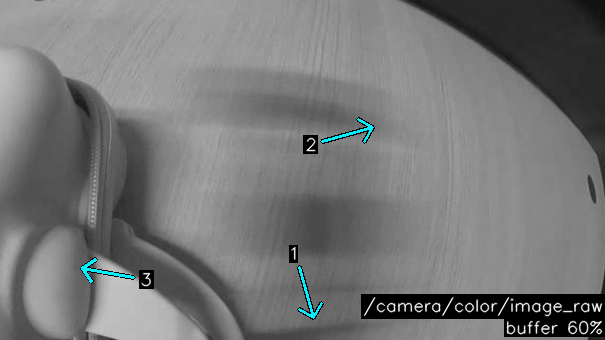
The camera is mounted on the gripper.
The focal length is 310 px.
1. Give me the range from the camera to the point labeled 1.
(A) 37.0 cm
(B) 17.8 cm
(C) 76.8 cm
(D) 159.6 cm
B
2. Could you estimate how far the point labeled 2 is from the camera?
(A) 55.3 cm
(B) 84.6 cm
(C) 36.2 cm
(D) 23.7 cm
D
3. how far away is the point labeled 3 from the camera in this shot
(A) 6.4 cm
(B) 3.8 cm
A
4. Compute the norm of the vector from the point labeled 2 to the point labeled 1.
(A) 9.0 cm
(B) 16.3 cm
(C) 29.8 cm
B
